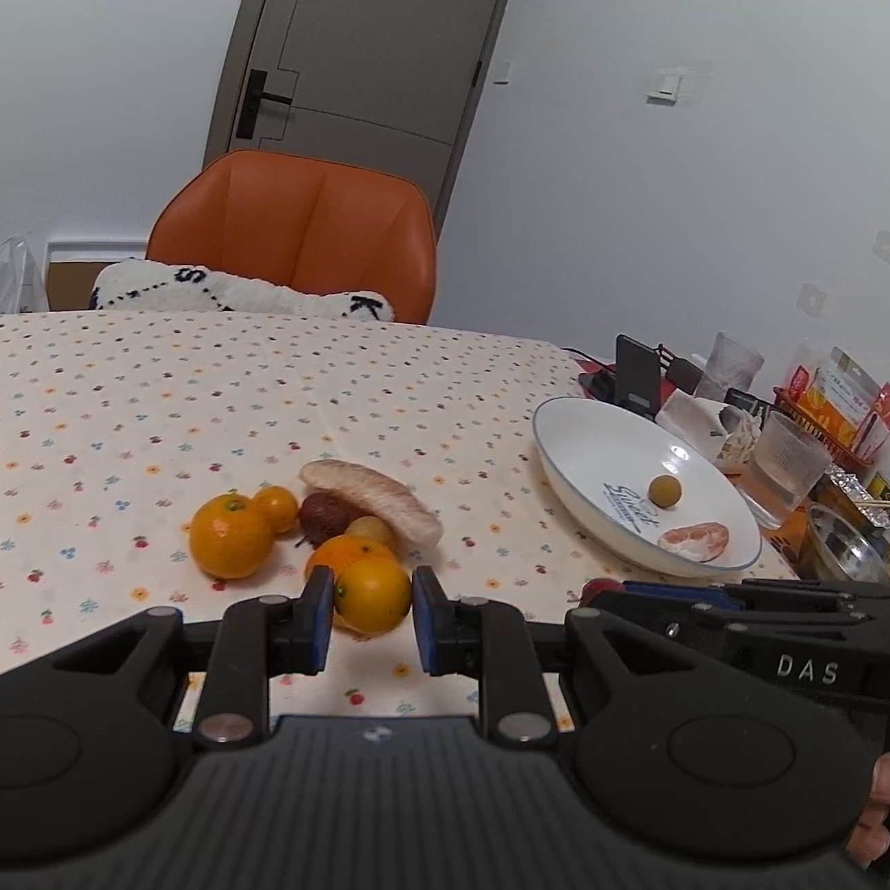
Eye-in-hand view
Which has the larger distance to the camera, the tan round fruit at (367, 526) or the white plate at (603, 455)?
The white plate.
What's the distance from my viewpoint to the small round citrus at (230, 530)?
Depth: 20.9 cm.
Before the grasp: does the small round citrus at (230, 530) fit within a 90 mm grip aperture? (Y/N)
Y.
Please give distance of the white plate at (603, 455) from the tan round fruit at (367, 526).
About 25.2 cm apart.
